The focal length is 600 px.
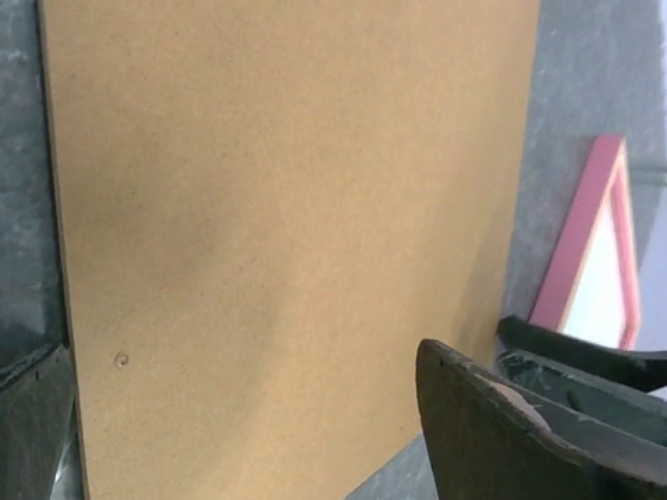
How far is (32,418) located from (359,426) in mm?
178

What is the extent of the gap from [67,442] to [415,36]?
0.660 feet

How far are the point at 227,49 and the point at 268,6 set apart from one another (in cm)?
2.0

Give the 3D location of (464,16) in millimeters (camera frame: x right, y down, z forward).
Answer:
(58, -106, 290)

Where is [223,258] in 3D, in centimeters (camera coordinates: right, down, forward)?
(-3.4, 0.3, 18.0)

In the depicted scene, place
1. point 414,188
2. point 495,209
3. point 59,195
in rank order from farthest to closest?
1. point 495,209
2. point 414,188
3. point 59,195

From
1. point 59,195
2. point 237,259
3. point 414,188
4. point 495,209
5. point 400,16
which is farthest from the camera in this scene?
point 495,209

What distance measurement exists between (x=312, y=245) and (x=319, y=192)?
19 mm

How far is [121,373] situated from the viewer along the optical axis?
0.153 metres

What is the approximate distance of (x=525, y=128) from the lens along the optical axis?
382mm

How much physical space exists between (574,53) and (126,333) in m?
0.390

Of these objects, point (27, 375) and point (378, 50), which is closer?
point (27, 375)

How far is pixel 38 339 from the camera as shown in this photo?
136mm

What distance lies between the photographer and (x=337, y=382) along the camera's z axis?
0.242m

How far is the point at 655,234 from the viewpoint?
0.880 metres

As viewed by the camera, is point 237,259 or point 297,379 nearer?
point 237,259

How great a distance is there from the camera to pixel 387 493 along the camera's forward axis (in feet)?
1.030

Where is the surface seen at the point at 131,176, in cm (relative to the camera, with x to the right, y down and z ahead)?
(-5.2, -1.9, 15.0)

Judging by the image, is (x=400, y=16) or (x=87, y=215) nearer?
(x=87, y=215)

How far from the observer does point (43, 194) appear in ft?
0.434

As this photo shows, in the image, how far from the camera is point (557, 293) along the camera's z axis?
0.467m

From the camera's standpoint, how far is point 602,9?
47.9 centimetres

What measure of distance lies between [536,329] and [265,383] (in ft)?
0.797
